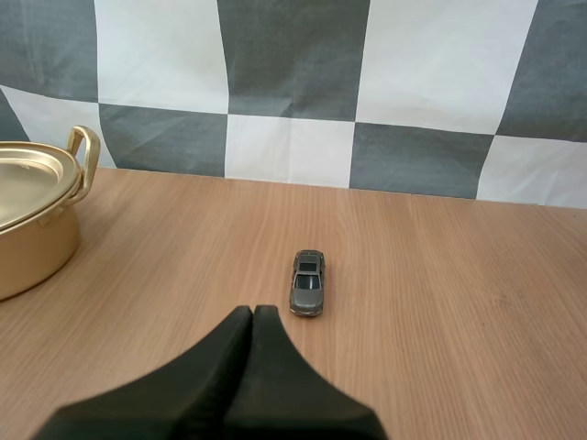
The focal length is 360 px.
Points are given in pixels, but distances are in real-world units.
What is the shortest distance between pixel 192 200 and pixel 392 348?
266mm

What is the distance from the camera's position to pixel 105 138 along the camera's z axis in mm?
447

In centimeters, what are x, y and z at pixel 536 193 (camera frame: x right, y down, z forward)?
(28.9, -3.6, 42.3)

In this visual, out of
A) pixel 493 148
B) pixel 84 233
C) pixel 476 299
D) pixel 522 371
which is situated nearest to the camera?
pixel 522 371

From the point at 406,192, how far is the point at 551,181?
0.166 meters

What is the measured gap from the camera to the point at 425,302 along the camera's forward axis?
29.2 cm

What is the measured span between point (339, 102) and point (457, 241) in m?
0.203

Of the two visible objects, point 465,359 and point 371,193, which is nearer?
point 465,359

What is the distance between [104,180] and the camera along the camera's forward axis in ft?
1.422

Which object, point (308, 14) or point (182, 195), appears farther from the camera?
point (182, 195)

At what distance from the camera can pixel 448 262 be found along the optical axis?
33.5 cm

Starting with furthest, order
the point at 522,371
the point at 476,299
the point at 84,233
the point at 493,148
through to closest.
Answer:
1. the point at 493,148
2. the point at 84,233
3. the point at 476,299
4. the point at 522,371

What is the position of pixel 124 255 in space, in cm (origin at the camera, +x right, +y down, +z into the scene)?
(-15.7, 2.9, 32.4)

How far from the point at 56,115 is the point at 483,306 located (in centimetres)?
53.0

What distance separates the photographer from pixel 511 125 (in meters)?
0.385

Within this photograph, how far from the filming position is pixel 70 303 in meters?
0.274

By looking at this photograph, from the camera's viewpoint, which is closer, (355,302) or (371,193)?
(355,302)

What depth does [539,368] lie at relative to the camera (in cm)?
24.4

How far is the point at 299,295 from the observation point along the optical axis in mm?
272

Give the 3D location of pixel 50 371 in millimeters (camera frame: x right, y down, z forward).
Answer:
(-159, 96, 229)

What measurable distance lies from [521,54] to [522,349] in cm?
28.4

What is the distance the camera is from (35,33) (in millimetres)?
407

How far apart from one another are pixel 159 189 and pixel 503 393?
1.262 ft
